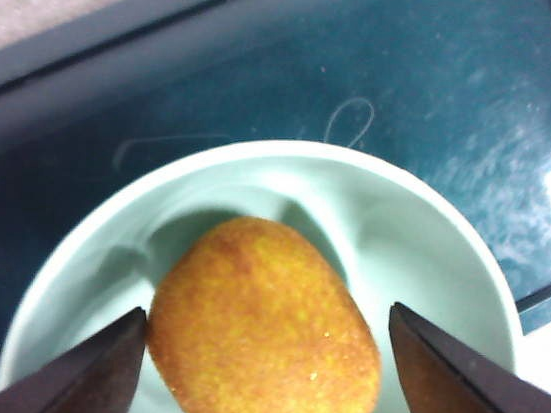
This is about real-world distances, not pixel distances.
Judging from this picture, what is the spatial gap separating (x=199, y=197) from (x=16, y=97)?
0.215 feet

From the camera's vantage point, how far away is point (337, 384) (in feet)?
0.378

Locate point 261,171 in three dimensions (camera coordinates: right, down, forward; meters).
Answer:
(-0.004, -0.011, 0.136)

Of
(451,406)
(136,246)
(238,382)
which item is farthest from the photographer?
(136,246)

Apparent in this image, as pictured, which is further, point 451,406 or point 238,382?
point 238,382

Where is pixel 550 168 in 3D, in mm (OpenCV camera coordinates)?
(102, -14, 170)

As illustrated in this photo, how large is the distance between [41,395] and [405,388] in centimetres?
8.0

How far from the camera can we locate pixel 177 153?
5.94 inches

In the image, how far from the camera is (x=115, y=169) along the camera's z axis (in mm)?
149

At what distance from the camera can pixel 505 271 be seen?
171 mm

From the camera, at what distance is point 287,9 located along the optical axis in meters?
0.153

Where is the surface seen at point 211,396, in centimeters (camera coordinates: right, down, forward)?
(-1.6, 4.7, 11.2)

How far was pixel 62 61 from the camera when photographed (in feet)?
0.472

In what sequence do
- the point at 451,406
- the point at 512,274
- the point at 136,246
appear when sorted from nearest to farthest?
the point at 451,406 < the point at 136,246 < the point at 512,274

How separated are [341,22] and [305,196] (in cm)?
6.1

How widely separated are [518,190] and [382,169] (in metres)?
0.087

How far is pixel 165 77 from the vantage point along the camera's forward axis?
0.149m

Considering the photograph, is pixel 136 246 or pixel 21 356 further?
pixel 136 246

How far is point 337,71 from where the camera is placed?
15.7 centimetres

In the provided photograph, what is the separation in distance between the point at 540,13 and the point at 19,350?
0.637 ft

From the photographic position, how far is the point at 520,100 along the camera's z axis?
0.167 metres

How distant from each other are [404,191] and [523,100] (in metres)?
0.084
